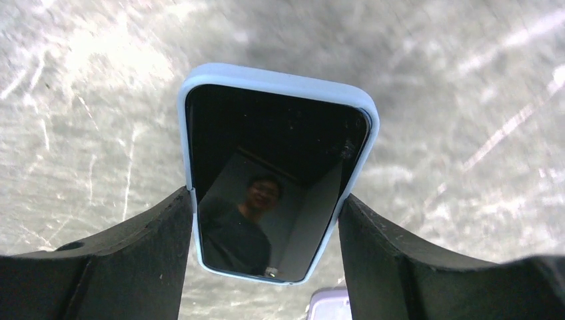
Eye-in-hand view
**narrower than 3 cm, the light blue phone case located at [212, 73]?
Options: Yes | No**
No

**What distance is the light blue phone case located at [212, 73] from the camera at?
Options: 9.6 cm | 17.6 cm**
9.6 cm

